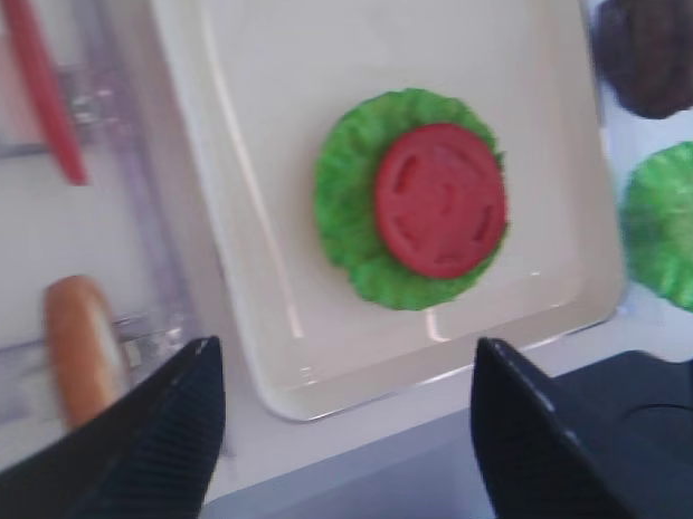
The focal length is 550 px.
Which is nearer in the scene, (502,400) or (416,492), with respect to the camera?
(502,400)

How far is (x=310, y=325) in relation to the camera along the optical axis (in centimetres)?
30.3

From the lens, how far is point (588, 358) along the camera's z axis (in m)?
0.385

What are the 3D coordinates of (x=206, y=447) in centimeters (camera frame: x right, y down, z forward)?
(-2.7, 3.6, 10.7)

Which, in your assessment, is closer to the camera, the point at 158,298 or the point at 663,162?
the point at 158,298

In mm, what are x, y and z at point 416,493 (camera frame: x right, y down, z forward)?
(43, 143, 344)

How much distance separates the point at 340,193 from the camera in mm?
277

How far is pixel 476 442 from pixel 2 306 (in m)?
0.222

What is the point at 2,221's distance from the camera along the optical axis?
9.55 inches

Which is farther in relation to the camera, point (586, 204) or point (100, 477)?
point (586, 204)

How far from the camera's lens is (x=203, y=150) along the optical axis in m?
0.268

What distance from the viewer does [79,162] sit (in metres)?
0.190

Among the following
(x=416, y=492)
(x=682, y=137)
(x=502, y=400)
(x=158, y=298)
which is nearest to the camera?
(x=502, y=400)

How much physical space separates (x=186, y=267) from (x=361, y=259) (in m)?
0.089

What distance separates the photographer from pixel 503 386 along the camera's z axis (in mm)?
101

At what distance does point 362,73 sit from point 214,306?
0.489 ft

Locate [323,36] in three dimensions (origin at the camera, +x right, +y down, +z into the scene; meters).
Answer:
(-0.012, -0.119, 0.287)

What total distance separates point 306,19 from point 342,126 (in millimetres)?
63

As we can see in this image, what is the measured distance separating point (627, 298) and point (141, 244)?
32.5cm

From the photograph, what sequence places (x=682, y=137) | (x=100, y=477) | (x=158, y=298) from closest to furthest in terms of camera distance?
(x=100, y=477) < (x=158, y=298) < (x=682, y=137)

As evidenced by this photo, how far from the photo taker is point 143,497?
0.077 metres

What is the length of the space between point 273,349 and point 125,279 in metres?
0.084

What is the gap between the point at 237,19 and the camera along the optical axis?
27.0 centimetres
